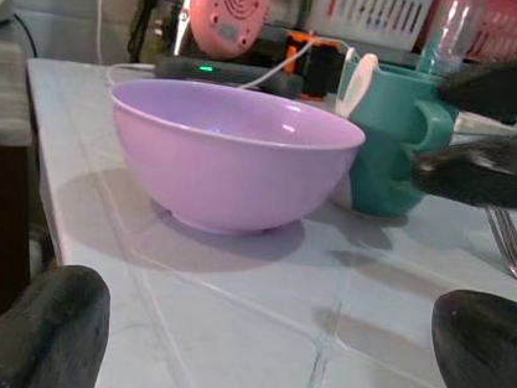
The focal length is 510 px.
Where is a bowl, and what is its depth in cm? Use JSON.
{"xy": [238, 161], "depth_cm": 21.8}
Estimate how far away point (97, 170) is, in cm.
33.1
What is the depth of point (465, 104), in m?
0.196
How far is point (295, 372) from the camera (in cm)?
19.4
